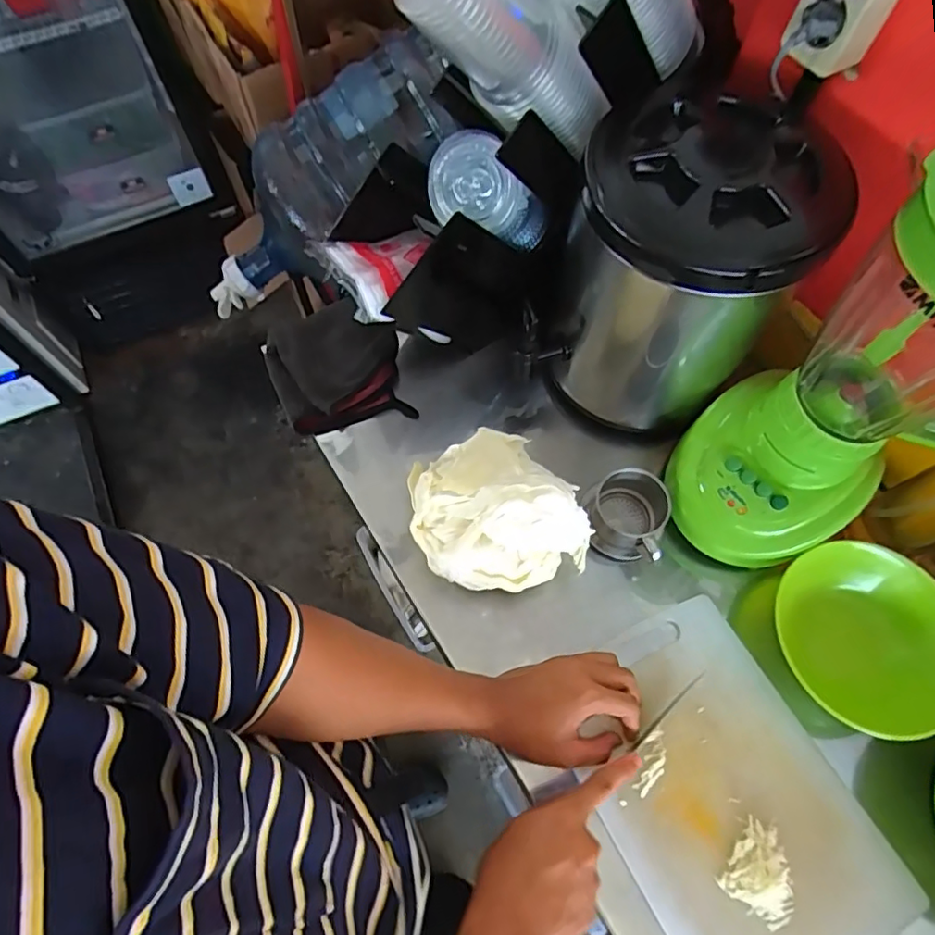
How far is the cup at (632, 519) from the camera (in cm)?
61.6
